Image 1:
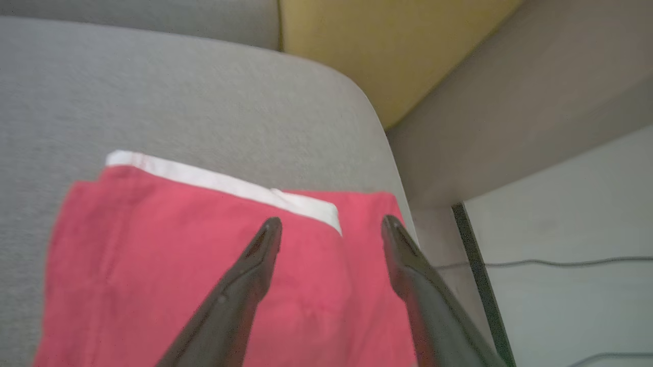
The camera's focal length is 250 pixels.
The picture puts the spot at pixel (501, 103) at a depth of 416 mm.
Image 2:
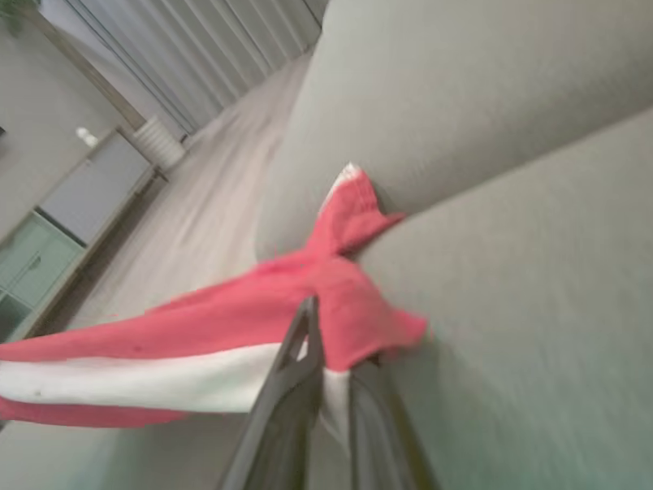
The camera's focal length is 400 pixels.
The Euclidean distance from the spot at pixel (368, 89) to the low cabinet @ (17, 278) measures 2100 mm.
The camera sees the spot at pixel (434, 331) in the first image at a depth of 64 mm.
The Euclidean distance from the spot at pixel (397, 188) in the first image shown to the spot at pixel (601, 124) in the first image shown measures 351 mm.
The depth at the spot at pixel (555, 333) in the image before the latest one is 585 mm.
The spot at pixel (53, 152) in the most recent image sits 2685 mm from the camera.
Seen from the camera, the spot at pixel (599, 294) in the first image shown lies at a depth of 500 mm.
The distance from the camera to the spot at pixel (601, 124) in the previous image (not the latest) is 356 mm.
